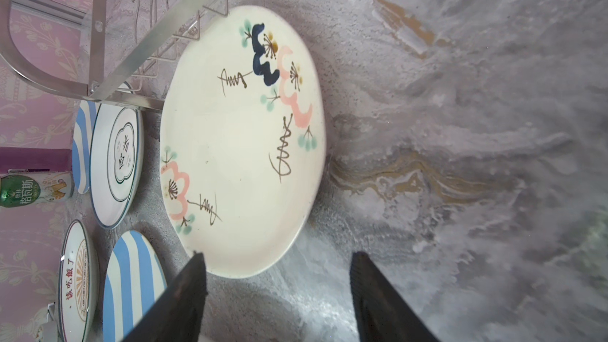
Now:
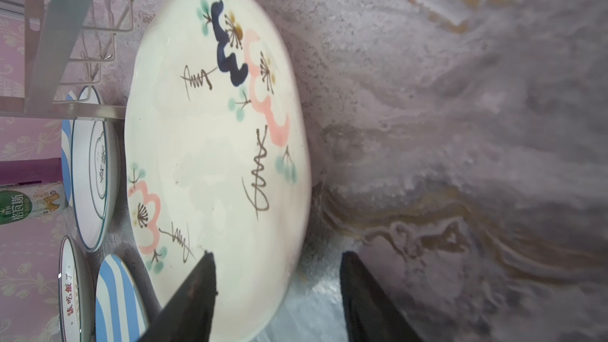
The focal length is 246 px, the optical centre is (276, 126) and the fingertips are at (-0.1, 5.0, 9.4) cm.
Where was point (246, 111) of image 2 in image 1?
[276, 104]
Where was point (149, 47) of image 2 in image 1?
[192, 53]
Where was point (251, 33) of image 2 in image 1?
[285, 48]
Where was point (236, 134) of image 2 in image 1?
[265, 120]
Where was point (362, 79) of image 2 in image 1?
[362, 84]
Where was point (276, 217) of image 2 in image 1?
[296, 179]
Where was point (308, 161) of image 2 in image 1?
[324, 133]
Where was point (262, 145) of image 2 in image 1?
[288, 128]
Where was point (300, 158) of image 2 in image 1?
[319, 131]
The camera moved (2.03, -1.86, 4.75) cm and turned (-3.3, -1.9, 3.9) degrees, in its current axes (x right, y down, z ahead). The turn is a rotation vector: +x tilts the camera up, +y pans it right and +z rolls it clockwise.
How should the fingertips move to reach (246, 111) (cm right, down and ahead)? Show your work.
In image 1: (276, 104)
Lens distortion: small
With the camera's turn undone = (276, 104) rotated by (3.3, 1.9, -3.9) degrees = (282, 89)
Shift in x = 282 - 246 = 36 px
Pixels from centre = 282 - 276 = 6 px
Depth = (focal length × move right - pixels from centre × move ahead) / shift = (246 × 2.03 - 6 × 4.75) / 36 = (499.38 - 28.5) / 36 = 470.88 / 36 = 13.1 cm
Right of the camera = (x - centre x) × depth / focal length = (246 - 276) × 13.1 / 246 = -1.6 cm
Down from the camera = (y - centre y) × depth / focal length = (111 - 126) × 13.1 / 246 = -0.8 cm
Offset = (right, down, depth) - fingertips = (-1.6, -0.8, 13.1) - (-0.1, 5.0, 9.4) = (-1.5, -5.8, 3.7) cm
If I closed now, would that point be between the fingertips? no
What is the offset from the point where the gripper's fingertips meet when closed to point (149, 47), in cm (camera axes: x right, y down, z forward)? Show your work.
In image 1: (192, 53)
Lens distortion: small
With the camera's turn undone = (192, 53) rotated by (3.3, 1.9, -3.9) degrees = (194, 44)
Shift in x = 194 - 149 = 45 px
Pixels from centre = 194 - 276 = -82 px
Depth = (focal length × move right - pixels from centre × move ahead) / shift = (246 × 2.03 - (-82) × 4.75) / 45 = (499.38 - (-389.5)) / 45 = 888.88 / 45 = 19.8 cm
Right of the camera ≈ -10.3 cm
Down from the camera ≈ -6.0 cm
Offset = (right, down, depth) - fingertips = (-10.3, -6.0, 19.8) - (-0.1, 5.0, 9.4) = (-10.2, -11.0, 10.4) cm
If I closed now, would that point be between the fingertips? no
